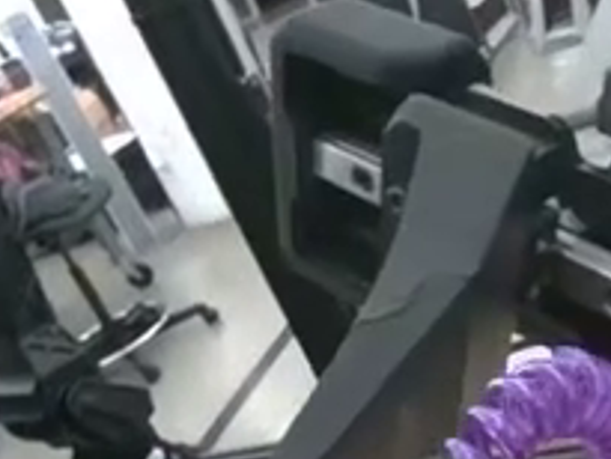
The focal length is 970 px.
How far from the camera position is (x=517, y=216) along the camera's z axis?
0.535 feet

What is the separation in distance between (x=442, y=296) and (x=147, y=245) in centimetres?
426.0

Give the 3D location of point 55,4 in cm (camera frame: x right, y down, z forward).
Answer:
(-108.9, -97.5, 452.1)

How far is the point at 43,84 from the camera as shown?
3.989m

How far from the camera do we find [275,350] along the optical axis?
10.336ft

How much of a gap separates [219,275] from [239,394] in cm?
111.4

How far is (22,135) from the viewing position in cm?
395.5

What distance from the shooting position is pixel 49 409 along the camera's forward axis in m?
0.710

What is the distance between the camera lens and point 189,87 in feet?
1.764

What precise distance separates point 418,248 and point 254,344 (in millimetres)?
3115

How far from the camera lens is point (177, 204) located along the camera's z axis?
14.616 ft

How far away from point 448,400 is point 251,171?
394 mm

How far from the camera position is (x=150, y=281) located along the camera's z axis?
408.3cm

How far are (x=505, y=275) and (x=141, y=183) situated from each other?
14.216 ft

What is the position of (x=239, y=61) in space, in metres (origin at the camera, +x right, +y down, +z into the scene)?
(-0.033, -0.088, 0.533)

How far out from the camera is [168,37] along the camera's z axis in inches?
20.87

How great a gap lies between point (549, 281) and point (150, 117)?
13.937 ft

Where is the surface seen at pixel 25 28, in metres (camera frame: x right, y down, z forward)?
(-1.082, -0.770, 4.003)
